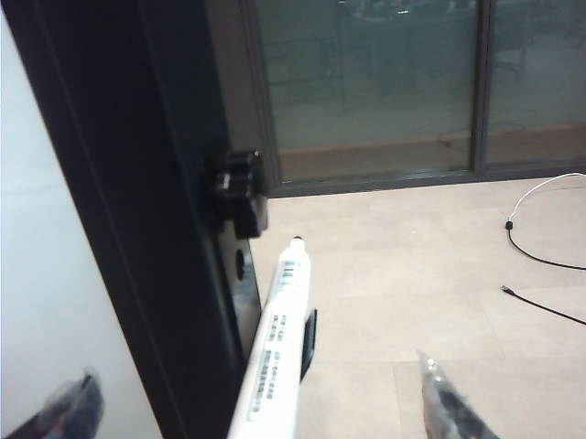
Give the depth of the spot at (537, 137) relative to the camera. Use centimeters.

200.2 centimeters

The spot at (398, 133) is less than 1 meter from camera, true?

no

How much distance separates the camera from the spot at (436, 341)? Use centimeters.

122.4 centimeters

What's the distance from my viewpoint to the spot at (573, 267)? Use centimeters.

146.4 centimeters

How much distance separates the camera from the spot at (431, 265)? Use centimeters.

157.4 centimeters

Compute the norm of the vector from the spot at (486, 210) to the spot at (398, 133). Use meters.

0.553 meters

